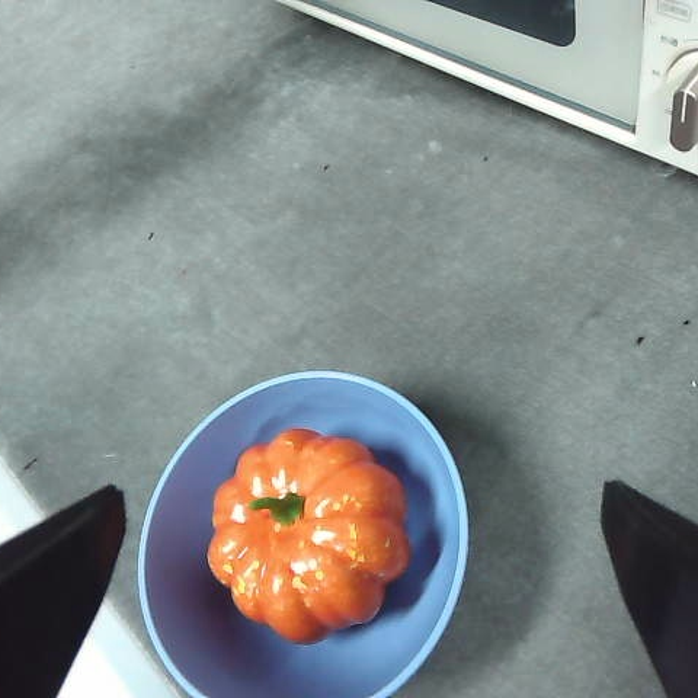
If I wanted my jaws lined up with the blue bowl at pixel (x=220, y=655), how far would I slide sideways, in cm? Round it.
6 cm left.
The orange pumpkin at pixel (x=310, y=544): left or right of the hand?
Left.
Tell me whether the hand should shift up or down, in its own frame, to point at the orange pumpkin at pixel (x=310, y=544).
Down.
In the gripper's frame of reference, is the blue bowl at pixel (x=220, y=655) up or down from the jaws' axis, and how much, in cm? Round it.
14 cm down.
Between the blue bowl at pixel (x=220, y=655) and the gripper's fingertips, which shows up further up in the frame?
The gripper's fingertips.
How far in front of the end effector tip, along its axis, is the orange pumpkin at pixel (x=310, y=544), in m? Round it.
0.10 m.
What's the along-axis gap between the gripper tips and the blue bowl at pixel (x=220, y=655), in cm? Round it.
10 cm.
